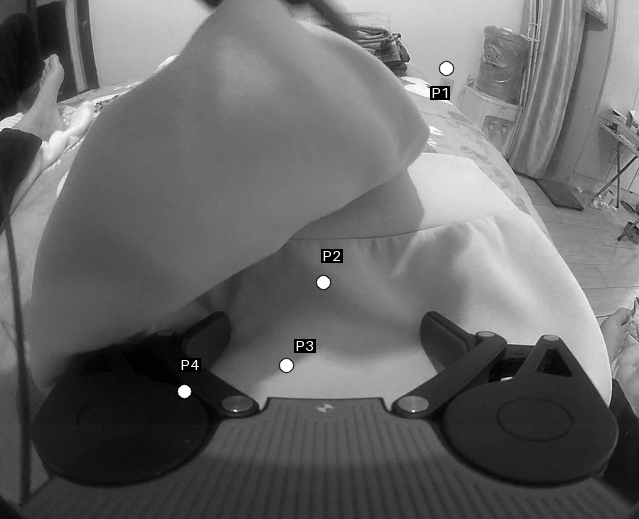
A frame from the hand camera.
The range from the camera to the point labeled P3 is 12.9 cm.
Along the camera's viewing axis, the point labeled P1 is 129.5 cm out.
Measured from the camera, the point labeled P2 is 15.2 cm away.
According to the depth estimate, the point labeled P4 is 5.7 cm from the camera.
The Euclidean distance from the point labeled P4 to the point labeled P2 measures 10.1 cm.
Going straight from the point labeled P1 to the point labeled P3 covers 169.9 cm.
